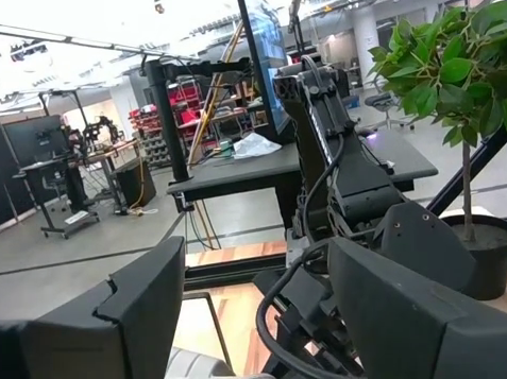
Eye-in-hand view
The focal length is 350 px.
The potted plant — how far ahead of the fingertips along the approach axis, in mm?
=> 324 millimetres
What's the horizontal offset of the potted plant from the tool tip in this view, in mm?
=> 271 millimetres to the right
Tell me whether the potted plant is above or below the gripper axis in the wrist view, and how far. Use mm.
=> 57 millimetres up
